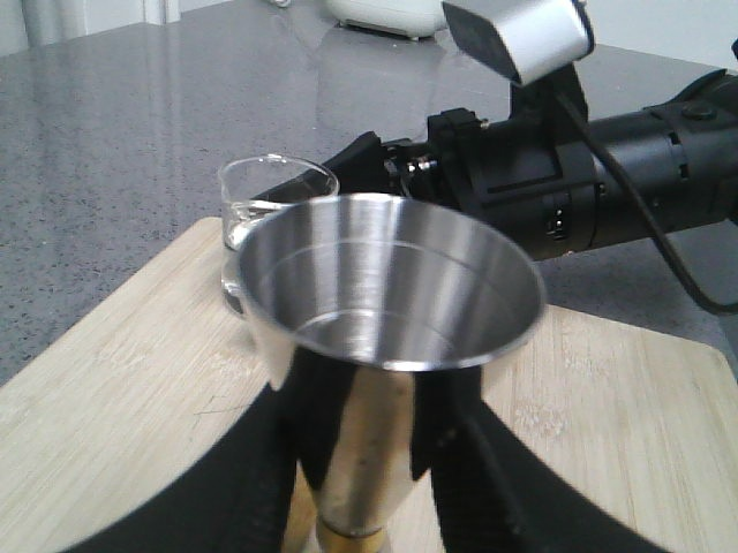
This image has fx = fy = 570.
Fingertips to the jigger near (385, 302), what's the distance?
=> 0.023 m
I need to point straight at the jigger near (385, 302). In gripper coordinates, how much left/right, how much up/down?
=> right: 0.004 m; up: 0.022 m
